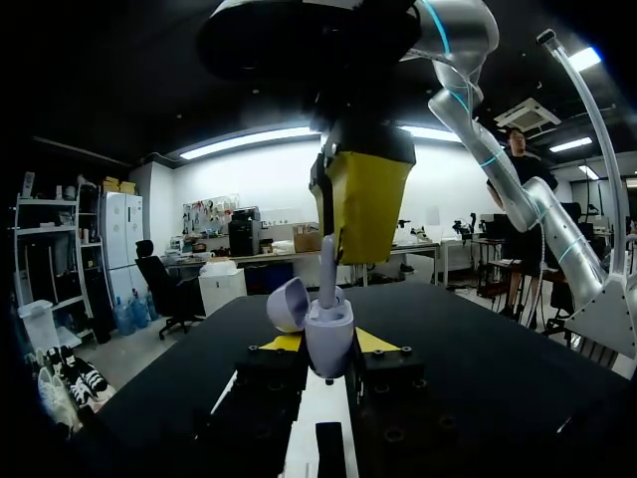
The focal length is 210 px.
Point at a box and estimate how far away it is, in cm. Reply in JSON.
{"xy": [309, 239], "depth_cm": 248.4}
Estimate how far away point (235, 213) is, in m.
2.663
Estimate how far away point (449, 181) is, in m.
3.116
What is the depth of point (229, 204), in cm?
300.7
